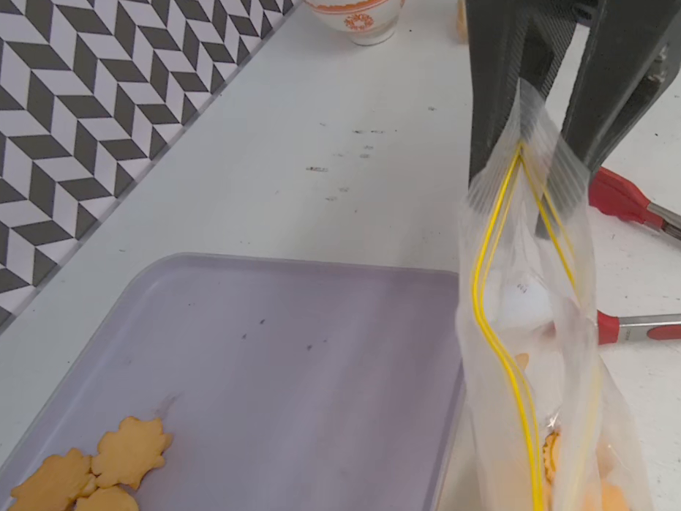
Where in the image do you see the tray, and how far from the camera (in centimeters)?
[271, 405], 32.9 centimeters

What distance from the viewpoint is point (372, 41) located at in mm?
560

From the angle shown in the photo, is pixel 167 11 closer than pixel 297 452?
No

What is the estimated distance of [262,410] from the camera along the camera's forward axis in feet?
1.08

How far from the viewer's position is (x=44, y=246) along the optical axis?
1.713 feet

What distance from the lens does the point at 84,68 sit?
549 millimetres

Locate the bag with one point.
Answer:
(546, 360)

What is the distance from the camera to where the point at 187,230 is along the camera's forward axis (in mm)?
469

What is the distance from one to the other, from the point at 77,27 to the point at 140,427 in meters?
0.35

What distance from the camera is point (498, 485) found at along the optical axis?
8.8 centimetres

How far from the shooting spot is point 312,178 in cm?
46.0

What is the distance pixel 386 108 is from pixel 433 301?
223mm

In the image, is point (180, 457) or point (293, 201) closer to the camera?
point (180, 457)

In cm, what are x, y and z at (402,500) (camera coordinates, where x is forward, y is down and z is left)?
(25.8, 12.4, -3.2)

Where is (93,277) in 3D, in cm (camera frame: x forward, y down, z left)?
(46.8, 2.2, 17.8)

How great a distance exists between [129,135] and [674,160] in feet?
1.62

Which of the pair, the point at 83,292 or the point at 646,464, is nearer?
the point at 646,464

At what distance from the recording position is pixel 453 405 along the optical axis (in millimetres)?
280

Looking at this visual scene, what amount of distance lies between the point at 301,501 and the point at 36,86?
1.320 feet
